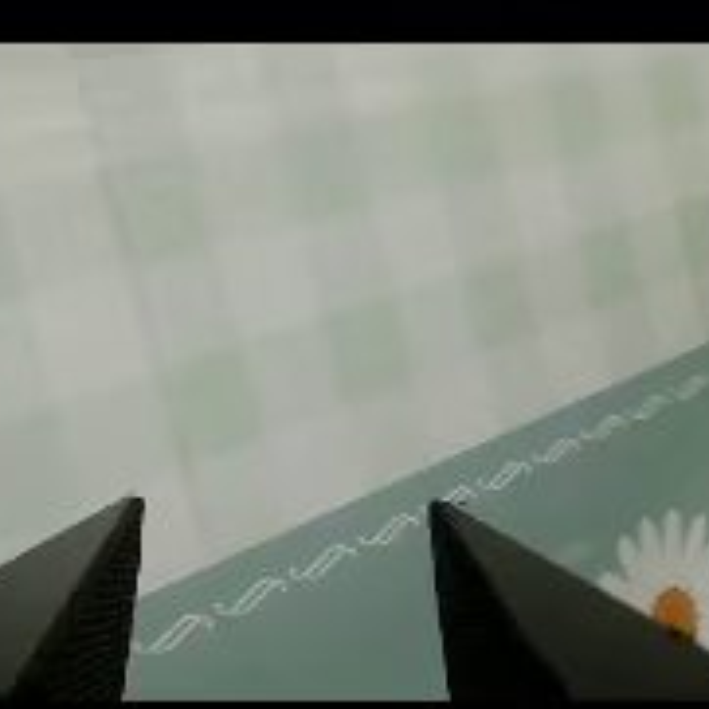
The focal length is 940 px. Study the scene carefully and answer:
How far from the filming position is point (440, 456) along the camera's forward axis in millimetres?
419

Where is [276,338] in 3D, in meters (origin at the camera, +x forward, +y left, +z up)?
(0.378, 0.031, 0.006)

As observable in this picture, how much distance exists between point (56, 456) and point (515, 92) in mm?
274

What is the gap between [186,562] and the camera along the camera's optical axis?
35.0 cm

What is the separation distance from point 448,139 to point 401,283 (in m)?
0.073

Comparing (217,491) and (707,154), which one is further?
(707,154)

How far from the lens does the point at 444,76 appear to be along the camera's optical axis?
17.06 inches

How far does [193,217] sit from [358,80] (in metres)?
0.101

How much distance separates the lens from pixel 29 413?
32.2 cm

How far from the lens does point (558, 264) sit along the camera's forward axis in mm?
465

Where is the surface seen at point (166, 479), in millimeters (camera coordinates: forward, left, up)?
(348, 70, -47)

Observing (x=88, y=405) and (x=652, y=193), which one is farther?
(x=652, y=193)

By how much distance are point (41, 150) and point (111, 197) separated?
0.096ft

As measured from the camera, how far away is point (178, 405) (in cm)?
35.3

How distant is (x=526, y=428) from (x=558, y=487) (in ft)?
0.113

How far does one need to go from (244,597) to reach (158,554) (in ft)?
0.133

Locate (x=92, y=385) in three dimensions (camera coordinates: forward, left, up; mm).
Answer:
(335, 95, -11)

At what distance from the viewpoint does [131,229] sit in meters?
0.347

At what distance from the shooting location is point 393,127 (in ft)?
1.364

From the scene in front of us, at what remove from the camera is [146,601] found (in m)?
0.340
